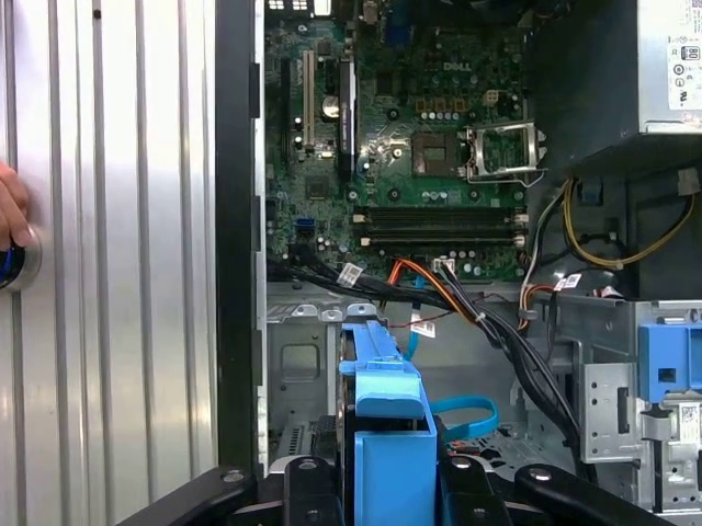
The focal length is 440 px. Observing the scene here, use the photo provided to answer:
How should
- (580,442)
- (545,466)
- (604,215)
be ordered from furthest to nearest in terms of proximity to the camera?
(604,215) → (580,442) → (545,466)

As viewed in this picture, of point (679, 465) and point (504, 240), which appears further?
point (504, 240)

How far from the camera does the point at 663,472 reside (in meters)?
0.265

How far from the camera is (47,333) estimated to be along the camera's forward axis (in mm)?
404

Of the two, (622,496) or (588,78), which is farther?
(588,78)

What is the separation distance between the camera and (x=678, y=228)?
1.145 ft

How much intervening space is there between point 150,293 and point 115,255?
4.8 centimetres

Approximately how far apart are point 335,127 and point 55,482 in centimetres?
42.2

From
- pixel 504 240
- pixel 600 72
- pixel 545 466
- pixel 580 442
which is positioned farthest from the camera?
pixel 504 240

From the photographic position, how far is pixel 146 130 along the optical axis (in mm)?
412

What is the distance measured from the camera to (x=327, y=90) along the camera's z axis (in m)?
0.396

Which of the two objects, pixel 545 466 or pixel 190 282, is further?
pixel 190 282

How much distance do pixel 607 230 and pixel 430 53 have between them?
0.242 meters

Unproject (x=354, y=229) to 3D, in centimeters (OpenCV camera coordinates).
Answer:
(0.6, -3.5, 39.4)

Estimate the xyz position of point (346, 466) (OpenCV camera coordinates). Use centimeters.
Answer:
(-0.1, 5.3, 11.7)

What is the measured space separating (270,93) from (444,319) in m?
0.269

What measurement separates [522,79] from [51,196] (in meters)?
0.460

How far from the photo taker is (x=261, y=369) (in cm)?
24.8

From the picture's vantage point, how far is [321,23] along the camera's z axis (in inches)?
15.79

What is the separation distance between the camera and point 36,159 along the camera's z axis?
40.6 cm

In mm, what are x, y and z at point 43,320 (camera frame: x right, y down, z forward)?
(-286, 49, 404)

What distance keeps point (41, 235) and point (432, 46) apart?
1.343ft

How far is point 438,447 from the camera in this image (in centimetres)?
12.0
